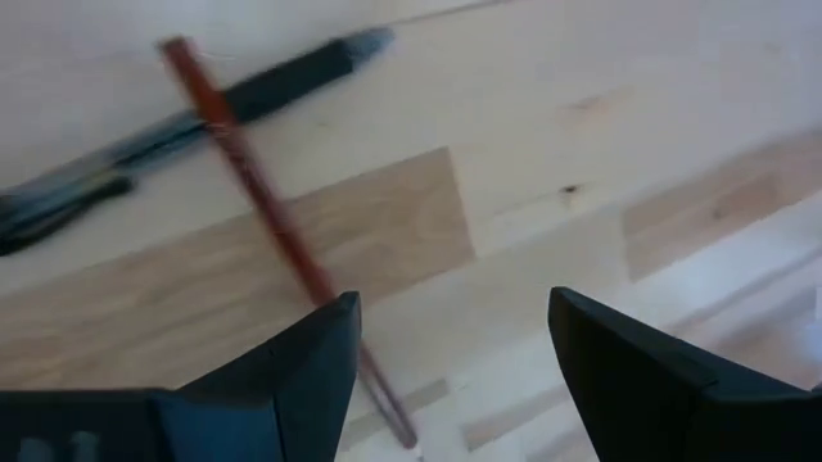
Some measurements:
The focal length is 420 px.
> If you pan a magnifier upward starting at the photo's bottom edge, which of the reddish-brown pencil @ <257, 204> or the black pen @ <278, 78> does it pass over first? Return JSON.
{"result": "the reddish-brown pencil"}
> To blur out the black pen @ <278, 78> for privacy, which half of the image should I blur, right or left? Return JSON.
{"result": "left"}
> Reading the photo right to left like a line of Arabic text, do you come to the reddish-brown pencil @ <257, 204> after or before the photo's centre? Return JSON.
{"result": "after"}
